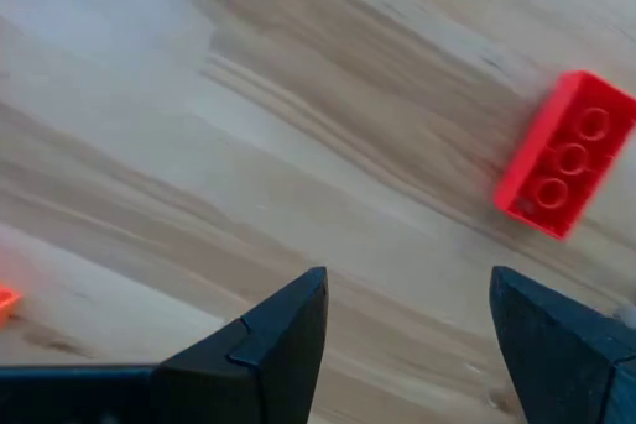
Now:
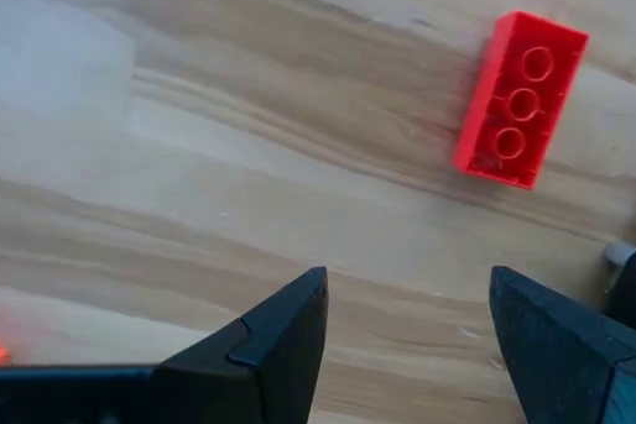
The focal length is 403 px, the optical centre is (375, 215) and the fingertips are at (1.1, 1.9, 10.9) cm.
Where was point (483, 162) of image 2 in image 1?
[522, 206]
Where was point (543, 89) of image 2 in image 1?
[594, 149]
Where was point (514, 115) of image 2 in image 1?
[561, 167]
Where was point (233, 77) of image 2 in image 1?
[299, 76]
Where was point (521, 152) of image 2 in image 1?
[561, 204]
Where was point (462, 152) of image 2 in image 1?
[504, 192]
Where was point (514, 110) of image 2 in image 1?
[563, 163]
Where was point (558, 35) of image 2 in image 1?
[619, 101]
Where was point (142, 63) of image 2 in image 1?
[217, 48]
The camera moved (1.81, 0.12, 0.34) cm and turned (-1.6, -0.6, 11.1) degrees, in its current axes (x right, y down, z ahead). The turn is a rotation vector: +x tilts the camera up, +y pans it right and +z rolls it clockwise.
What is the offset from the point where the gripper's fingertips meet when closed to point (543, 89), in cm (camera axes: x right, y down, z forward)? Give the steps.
Same point in image 1: (594, 149)
Lens distortion: small
Without the rotation = (594, 149) rotated by (1.6, 0.6, -11.1) degrees = (583, 95)
Shift in x = 583 - 543 = 40 px
Pixels from centre = 583 - 375 = 208 px
Depth = (focal length × move right - pixels from centre × move ahead) / shift = (403 × 1.81 - 208 × 0.34) / 40 = (729.43 - 70.72) / 40 = 658.71 / 40 = 16.5 cm
Right of the camera = (x - centre x) × depth / focal length = (543 - 375) × 16.5 / 403 = 6.9 cm
Down from the camera = (y - centre y) × depth / focal length = (89 - 215) × 16.5 / 403 = -5.2 cm
Offset = (right, down, depth) - fingertips = (6.9, -5.2, 16.5) - (1.1, 1.9, 10.9) = (5.8, -7.1, 5.6) cm
Between the fingers? no
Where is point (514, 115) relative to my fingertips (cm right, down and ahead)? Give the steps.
Same point in image 1: (561, 167)
Lens distortion: small
Without the rotation = (561, 167) rotated by (1.6, 0.6, -11.1) degrees = (553, 120)
Shift in x = 553 - 514 = 39 px
Pixels from centre = 553 - 375 = 178 px
Depth = (focal length × move right - pixels from centre × move ahead) / shift = (403 × 1.81 - 178 × 0.34) / 39 = (729.43 - 60.52) / 39 = 668.91 / 39 = 17.2 cm
Right of the camera = (x - centre x) × depth / focal length = (514 - 375) × 17.2 / 403 = 5.9 cm
Down from the camera = (y - centre y) × depth / focal length = (115 - 215) × 17.2 / 403 = -4.3 cm
Offset = (right, down, depth) - fingertips = (5.9, -4.3, 17.2) - (1.1, 1.9, 10.9) = (4.8, -6.2, 6.3) cm
Between the fingers? no
